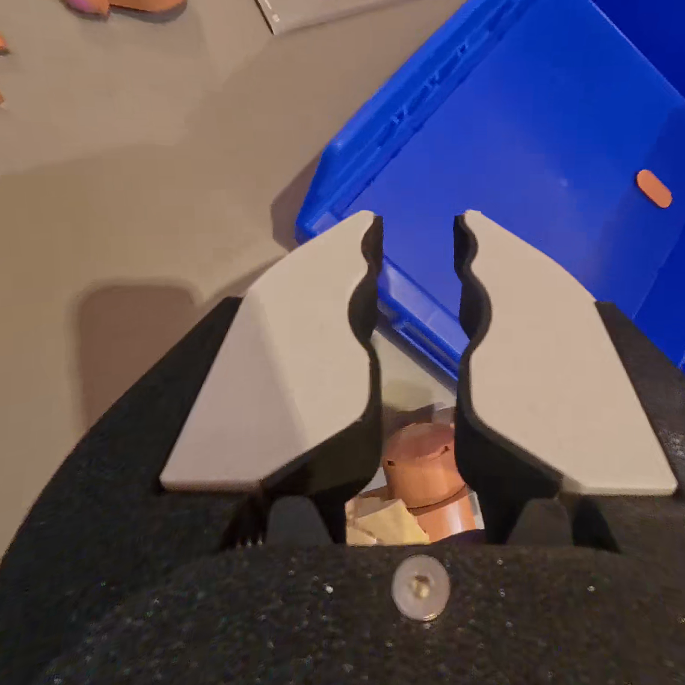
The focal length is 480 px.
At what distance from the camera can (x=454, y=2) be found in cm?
26.9

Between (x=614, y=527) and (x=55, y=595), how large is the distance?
0.207ft

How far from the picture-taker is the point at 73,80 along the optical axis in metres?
0.234

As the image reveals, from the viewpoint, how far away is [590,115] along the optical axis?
0.935 ft

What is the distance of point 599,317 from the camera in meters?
0.085

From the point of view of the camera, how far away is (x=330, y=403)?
7.7cm

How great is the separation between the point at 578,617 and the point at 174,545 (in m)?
0.045

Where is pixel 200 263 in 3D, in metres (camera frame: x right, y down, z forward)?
(-0.067, -0.041, 0.246)

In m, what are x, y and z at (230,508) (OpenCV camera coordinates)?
(-0.013, 0.019, 0.068)

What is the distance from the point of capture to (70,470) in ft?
0.244

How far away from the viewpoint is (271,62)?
25.1 centimetres

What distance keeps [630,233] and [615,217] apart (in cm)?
1.6

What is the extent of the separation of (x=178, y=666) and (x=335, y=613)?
0.56 inches

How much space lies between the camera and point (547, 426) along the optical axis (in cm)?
7.0

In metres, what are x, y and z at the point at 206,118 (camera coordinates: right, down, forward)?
(-0.068, -0.117, 0.245)

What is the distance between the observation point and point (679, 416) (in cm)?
6.9

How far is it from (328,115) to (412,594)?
0.826ft
